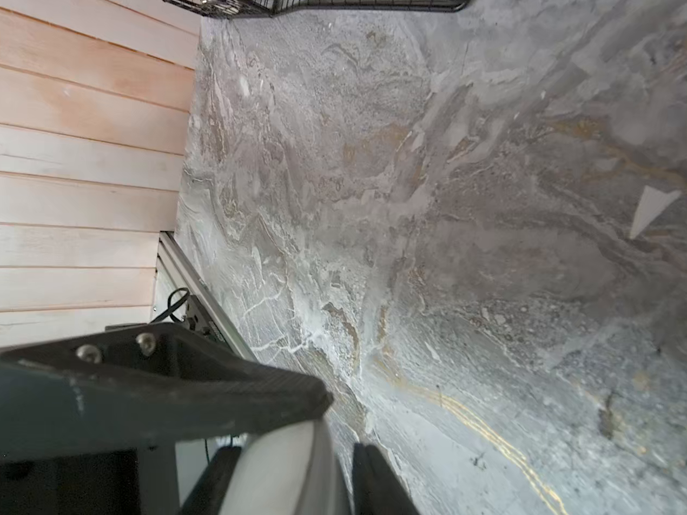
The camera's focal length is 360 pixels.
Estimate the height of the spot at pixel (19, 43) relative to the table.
21.1cm

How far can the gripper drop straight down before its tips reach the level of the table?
12.5cm

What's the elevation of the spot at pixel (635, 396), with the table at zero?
0.0cm

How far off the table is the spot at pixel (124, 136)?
7.8cm

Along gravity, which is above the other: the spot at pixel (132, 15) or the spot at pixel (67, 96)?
the spot at pixel (67, 96)

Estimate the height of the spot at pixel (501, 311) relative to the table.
0.0cm

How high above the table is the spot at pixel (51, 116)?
17.5cm

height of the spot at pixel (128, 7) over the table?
8.3cm

